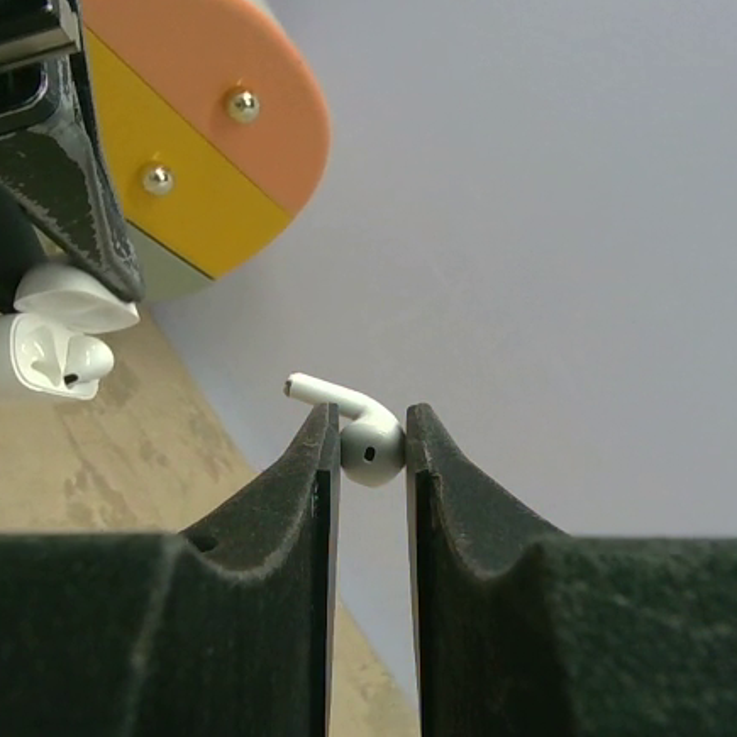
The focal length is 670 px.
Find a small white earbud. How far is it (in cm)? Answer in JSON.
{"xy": [90, 361], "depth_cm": 19.3}
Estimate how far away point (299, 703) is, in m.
0.071
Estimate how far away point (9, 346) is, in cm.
16.4
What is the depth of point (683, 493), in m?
0.579
